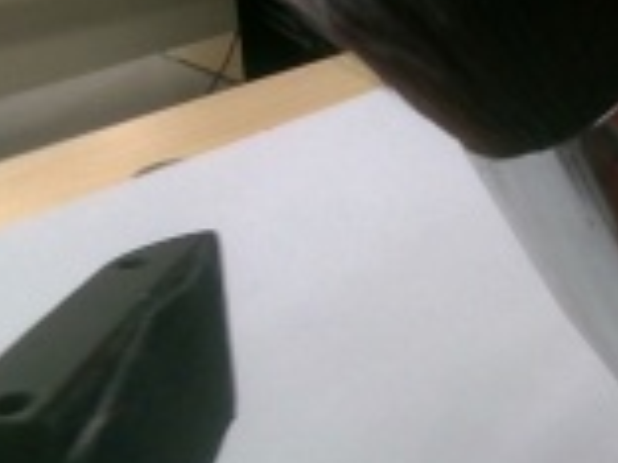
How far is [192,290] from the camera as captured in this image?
8.9 cm

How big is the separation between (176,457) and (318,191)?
35.0 cm

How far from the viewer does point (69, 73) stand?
1.69 metres

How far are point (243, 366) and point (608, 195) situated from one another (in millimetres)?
253

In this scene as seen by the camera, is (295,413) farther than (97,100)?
No

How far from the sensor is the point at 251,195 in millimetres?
431

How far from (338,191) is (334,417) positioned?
6.19 inches

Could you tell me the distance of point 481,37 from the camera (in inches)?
2.87

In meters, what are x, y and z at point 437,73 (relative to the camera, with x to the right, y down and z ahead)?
(0.012, -0.014, 0.077)

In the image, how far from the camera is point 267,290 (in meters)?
0.36

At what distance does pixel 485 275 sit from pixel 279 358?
99 millimetres

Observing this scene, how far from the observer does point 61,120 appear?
1.82 m

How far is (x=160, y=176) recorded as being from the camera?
45.1 cm

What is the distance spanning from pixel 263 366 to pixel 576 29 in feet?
0.86

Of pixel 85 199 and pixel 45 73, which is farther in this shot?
pixel 45 73

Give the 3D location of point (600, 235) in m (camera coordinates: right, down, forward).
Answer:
(0.030, 0.000, 0.085)

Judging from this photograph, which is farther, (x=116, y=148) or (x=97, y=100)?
(x=97, y=100)

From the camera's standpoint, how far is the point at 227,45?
1.97 metres

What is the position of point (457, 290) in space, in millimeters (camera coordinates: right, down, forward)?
(63, 25, 358)

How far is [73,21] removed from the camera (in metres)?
1.65

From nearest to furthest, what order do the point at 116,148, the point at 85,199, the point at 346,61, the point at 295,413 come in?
the point at 295,413 → the point at 85,199 → the point at 116,148 → the point at 346,61

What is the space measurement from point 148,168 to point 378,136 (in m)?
0.13

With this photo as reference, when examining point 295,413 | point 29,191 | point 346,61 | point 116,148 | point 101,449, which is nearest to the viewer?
point 101,449
